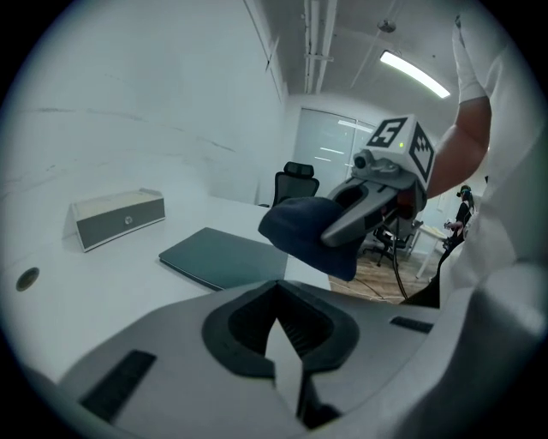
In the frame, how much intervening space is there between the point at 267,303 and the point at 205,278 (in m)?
0.117

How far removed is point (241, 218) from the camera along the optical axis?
0.436m

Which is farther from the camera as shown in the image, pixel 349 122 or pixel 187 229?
pixel 349 122

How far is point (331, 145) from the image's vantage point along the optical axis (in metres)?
2.233

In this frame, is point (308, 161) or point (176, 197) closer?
point (176, 197)

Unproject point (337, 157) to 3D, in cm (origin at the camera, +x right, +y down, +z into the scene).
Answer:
(122.9, -120.5, 226.7)

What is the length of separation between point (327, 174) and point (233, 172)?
2053 millimetres

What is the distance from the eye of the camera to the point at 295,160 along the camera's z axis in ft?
7.892

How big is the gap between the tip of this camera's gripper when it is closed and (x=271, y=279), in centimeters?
9.3

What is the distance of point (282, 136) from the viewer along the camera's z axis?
89.93 inches

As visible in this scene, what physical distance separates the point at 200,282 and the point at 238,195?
3.235ft

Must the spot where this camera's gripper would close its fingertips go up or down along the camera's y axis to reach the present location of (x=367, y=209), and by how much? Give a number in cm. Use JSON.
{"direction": "up", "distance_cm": 6.3}

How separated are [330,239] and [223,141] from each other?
817mm

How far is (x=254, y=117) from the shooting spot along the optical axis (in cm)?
98.5

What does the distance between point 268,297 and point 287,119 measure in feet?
9.668

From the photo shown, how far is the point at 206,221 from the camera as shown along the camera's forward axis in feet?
1.179

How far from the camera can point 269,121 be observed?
1.376 meters

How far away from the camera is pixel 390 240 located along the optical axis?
1599 mm

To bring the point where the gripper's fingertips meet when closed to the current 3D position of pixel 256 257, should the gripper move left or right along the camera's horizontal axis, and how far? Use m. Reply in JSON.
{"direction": "left", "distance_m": 0.044}

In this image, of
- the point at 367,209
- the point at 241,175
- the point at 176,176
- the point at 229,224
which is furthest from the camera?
the point at 241,175

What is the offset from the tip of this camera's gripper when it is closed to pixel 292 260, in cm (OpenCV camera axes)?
(2.7, 3.4, 14.8)

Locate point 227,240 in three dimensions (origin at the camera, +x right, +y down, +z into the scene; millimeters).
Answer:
(-106, 49, 270)

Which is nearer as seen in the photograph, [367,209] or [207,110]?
[367,209]

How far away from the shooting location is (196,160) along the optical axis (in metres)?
0.524

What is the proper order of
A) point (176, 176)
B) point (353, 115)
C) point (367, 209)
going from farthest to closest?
point (353, 115)
point (176, 176)
point (367, 209)

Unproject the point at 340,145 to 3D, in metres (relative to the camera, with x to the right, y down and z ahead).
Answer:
(1.286, -1.449, 2.206)

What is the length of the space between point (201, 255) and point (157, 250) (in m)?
0.096
